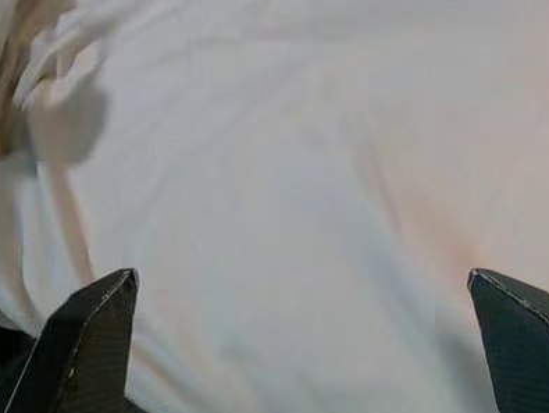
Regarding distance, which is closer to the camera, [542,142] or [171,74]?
[542,142]

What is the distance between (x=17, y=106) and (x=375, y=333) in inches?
10.45

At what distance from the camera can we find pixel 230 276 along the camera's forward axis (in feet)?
0.74

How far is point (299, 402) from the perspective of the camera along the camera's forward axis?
196mm

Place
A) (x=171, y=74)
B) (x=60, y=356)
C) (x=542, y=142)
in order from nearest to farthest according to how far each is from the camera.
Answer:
1. (x=60, y=356)
2. (x=542, y=142)
3. (x=171, y=74)

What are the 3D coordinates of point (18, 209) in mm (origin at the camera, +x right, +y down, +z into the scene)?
(-147, 2, 318)

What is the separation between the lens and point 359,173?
0.21 metres

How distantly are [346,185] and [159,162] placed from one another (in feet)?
0.36

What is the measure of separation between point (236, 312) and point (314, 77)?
0.11 m

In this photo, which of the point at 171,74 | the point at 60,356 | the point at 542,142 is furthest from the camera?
the point at 171,74

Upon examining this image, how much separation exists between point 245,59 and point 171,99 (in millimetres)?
45

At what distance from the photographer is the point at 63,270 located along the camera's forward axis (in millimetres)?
284

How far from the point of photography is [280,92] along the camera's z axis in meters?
0.26

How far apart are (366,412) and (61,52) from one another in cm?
28.1

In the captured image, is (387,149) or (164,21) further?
(164,21)

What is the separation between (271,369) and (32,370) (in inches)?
5.39

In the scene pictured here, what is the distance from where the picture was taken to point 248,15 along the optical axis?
0.994 feet

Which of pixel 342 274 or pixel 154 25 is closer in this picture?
pixel 342 274

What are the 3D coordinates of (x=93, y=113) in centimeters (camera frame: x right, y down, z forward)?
(-10.2, -5.2, 31.5)

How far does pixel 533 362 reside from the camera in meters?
0.09

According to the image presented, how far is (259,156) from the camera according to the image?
24.3 centimetres

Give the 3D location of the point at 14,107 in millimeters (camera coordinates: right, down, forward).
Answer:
(-159, -60, 340)

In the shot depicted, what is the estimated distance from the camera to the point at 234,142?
0.840 feet
